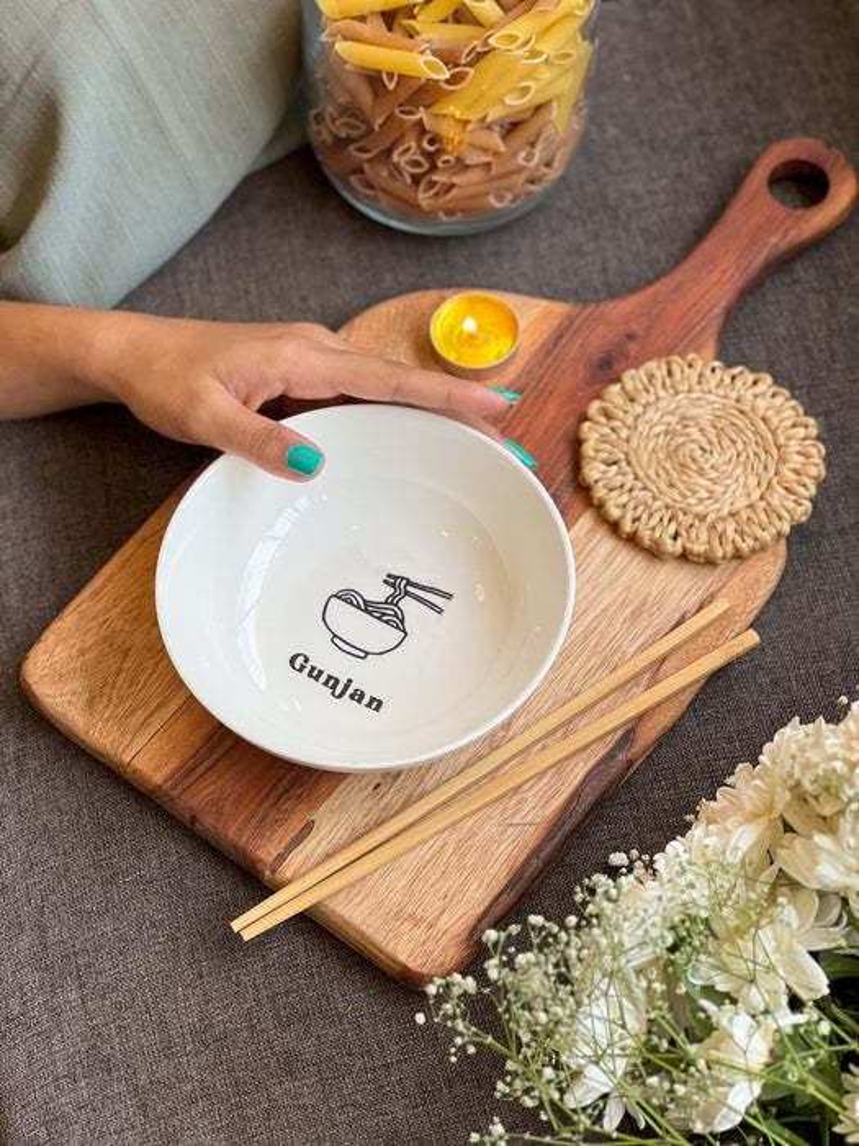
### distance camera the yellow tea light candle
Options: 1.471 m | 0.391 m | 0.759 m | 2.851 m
0.759 m

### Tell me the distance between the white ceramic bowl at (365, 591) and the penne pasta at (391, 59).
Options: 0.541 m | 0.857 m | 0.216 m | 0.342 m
0.216 m

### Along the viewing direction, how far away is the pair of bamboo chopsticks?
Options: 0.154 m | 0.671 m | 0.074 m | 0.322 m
0.671 m

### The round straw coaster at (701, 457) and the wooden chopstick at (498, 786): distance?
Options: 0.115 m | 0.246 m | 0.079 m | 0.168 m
0.168 m

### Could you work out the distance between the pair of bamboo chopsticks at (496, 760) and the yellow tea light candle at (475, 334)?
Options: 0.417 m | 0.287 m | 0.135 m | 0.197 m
0.197 m

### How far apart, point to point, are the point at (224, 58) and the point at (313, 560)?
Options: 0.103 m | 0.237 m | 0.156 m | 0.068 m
0.237 m

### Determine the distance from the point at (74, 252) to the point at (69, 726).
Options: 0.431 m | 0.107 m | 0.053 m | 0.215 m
0.215 m

